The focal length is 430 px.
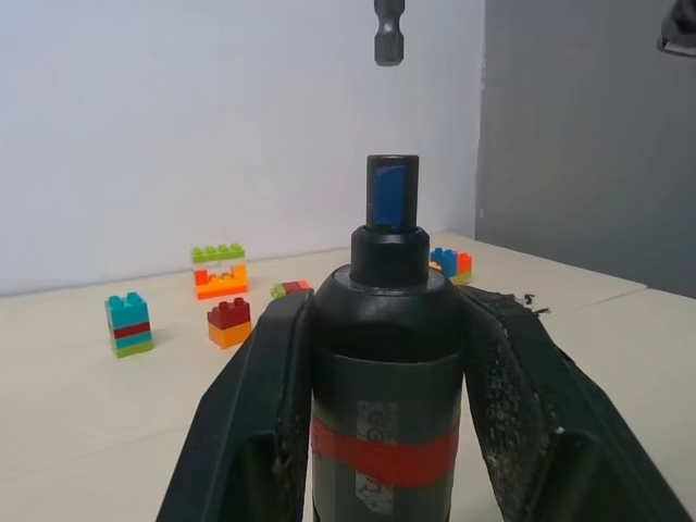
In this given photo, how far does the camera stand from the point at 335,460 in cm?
8.8

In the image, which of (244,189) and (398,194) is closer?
(398,194)

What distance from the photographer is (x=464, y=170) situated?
840 mm

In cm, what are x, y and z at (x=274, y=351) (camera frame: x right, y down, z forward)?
(-1.2, 1.4, 7.0)

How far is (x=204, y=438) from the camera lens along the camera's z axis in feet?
0.201

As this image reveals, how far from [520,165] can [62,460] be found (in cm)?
76.4

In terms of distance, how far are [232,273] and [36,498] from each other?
12.71 inches

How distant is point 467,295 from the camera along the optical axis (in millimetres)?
91

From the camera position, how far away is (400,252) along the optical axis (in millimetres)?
83

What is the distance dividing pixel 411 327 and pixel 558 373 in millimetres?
26

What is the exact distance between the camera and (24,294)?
0.530 meters

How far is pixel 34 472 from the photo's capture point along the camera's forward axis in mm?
239

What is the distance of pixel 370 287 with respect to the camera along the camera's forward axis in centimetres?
8.5

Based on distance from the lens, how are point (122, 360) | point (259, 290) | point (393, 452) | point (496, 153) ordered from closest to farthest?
1. point (393, 452)
2. point (122, 360)
3. point (259, 290)
4. point (496, 153)

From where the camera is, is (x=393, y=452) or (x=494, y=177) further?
(x=494, y=177)

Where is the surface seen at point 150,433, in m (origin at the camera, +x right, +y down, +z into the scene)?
(-0.124, 0.107, 0.271)

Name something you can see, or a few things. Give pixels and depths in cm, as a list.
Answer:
- screwdriver (383,381): 8.0 cm

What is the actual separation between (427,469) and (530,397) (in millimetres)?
33
